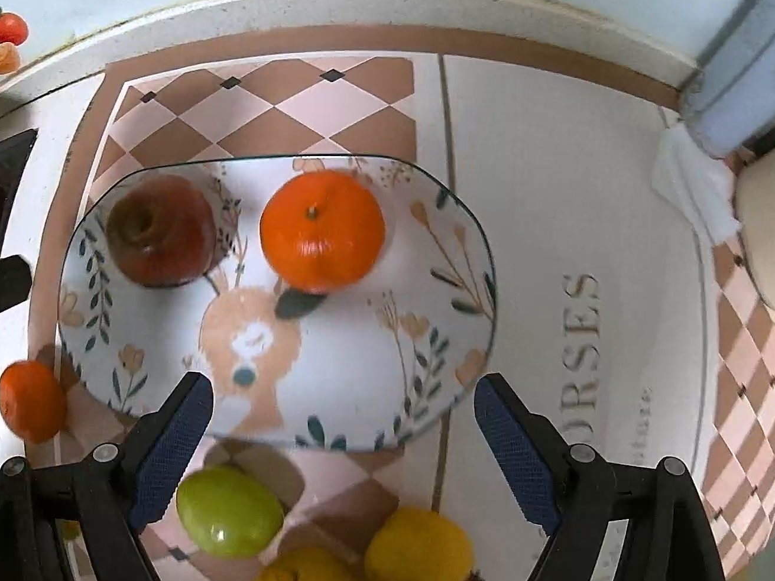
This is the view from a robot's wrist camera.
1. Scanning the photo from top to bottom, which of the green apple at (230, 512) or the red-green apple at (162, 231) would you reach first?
The red-green apple.
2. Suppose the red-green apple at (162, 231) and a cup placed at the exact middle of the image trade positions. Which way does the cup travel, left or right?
Left.
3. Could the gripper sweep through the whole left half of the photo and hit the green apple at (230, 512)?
Yes.
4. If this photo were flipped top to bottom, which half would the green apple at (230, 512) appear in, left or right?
Left.
